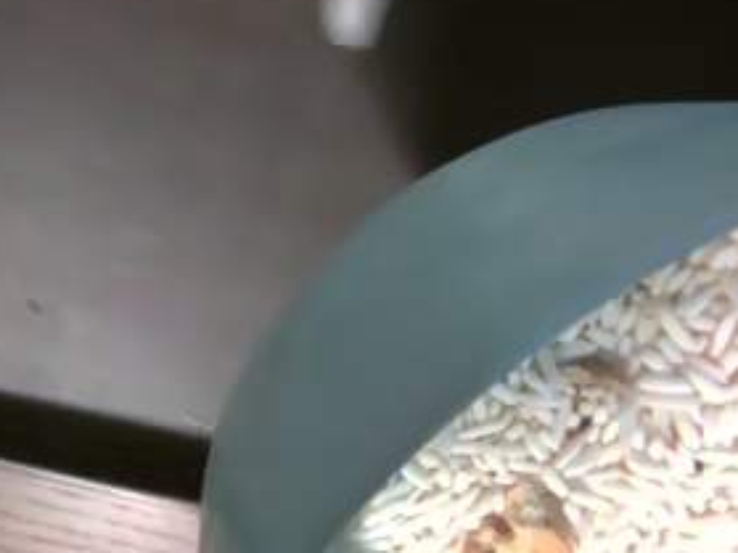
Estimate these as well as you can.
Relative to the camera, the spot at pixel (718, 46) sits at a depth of 20.2cm.
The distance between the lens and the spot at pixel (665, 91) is 20.3cm.
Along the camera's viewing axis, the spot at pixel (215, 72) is 19.0cm out.
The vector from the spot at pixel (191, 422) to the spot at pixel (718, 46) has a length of 14.5cm.
